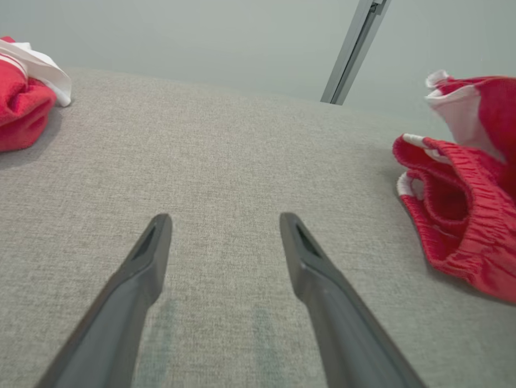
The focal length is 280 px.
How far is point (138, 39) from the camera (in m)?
0.575
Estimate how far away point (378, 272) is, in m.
0.172
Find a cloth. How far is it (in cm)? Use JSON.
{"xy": [497, 204], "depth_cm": 15.7}
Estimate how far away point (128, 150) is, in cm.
22.0
